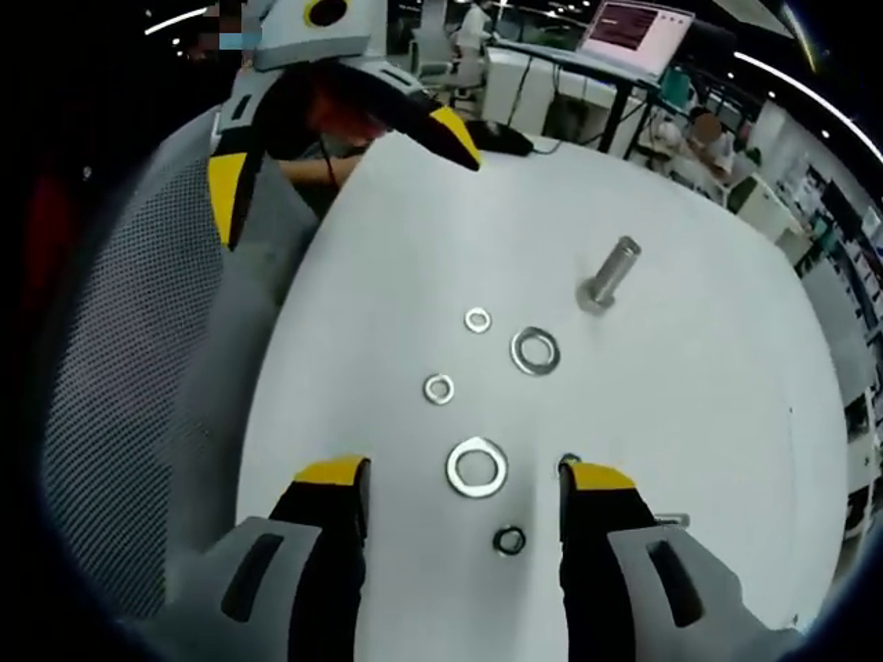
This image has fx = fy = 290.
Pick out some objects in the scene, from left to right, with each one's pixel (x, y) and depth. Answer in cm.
silver metal washer: [447, 393]; 17.6 cm
silver metal washer: [476, 443]; 16.2 cm
silver metal washer: [478, 320]; 20.5 cm
silver metal washer: [509, 541]; 13.4 cm
silver metal washer: [520, 362]; 19.0 cm
silver metal bolt: [596, 294]; 20.3 cm

